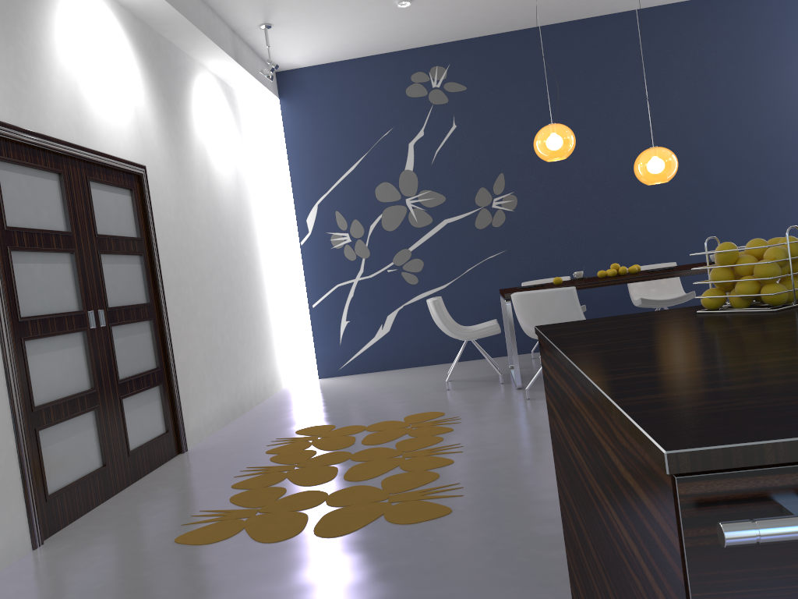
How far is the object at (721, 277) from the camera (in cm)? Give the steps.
Endpoints: (710, 278), (734, 278)
Real span ≈ 5.7 cm
Apparent span = 734 - 710 = 24 px
Focal length ≈ 690 px
Depth = focal length · real span / apparent span = 690 · 5.7 / 24 = 163.9 cm
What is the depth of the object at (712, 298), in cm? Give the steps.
Endpoints: (701, 298), (726, 298)
Real span ≈ 6.1 cm
Apparent span = 726 - 701 = 25 px
Depth = focal length · real span / apparent span = 690 · 6.1 / 25 = 168.4 cm
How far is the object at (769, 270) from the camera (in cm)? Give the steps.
Endpoints: (753, 272), (781, 272)
Real span ≈ 6.0 cm
Apparent span = 781 - 753 = 28 px
Depth = focal length · real span / apparent span = 690 · 6.0 / 28 = 147.9 cm
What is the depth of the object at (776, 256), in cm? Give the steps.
Endpoints: (763, 258), (787, 258)
Real span ≈ 5.5 cm
Apparent span = 787 - 763 = 24 px
Depth = focal length · real span / apparent span = 690 · 5.5 / 24 = 158.1 cm
